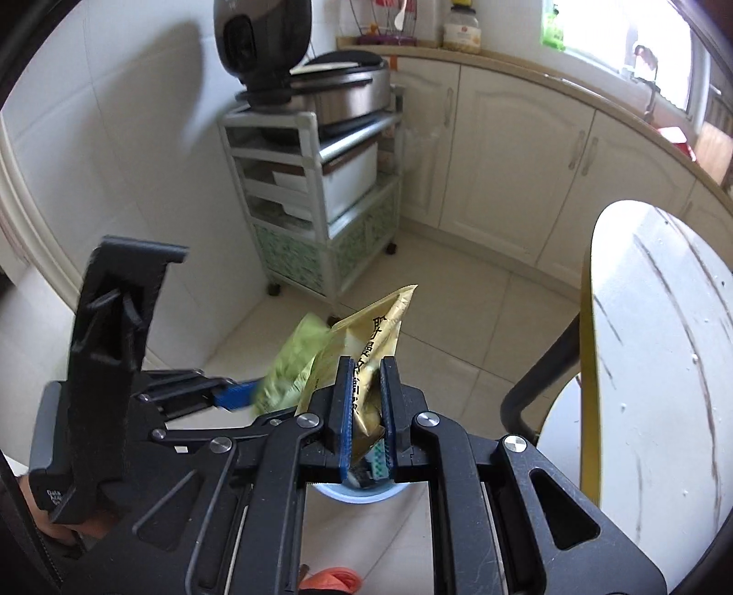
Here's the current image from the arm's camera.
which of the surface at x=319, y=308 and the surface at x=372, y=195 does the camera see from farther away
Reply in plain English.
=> Farther: the surface at x=319, y=308
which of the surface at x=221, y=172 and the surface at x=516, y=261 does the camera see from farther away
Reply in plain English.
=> Farther: the surface at x=516, y=261
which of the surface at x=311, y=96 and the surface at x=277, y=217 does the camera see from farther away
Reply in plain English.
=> Farther: the surface at x=277, y=217
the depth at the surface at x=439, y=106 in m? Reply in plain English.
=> It's 0.763 metres away.
